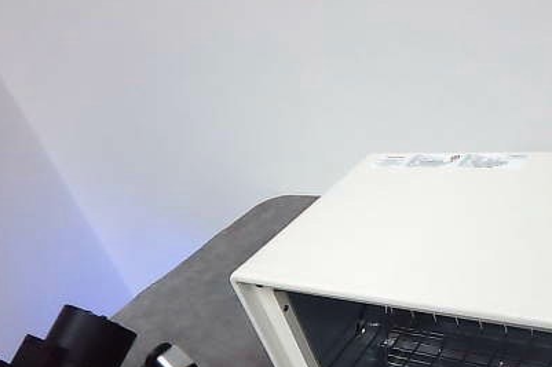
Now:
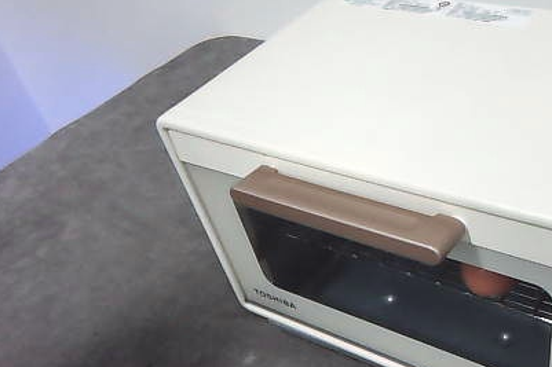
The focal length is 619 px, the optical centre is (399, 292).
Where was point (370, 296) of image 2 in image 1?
out of view
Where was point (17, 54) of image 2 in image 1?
[104, 229]
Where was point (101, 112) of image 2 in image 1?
[178, 271]
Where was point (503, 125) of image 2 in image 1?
[509, 250]
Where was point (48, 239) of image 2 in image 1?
out of view
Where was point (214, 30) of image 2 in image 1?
[269, 193]
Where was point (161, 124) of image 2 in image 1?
[234, 279]
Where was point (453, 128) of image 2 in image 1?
[468, 256]
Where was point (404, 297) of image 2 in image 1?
out of view
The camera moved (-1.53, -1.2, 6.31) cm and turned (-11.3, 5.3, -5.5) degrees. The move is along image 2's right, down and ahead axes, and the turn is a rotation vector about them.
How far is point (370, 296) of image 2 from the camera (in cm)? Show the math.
In image 1: out of view, so can't triangulate
Depth ≈ 50.5 cm
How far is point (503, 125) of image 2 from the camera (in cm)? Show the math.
In image 1: (509, 250)
Lens distortion: small
Corrected for the turn = (509, 250) rotated by (11.3, -5.3, 5.5) degrees = (463, 134)
Parallax in x = 463 - 503 = -40 px
Pixels from centre = 463 - 399 = 64 px
Depth = (focal length × move right - pixels from centre × move ahead) / parallax = (619 × (-1.53) - 64 × 6.31) / (-40) = (-947.07 - 403.84) / (-40) = -1350.91 / (-40) = 33.8 cm
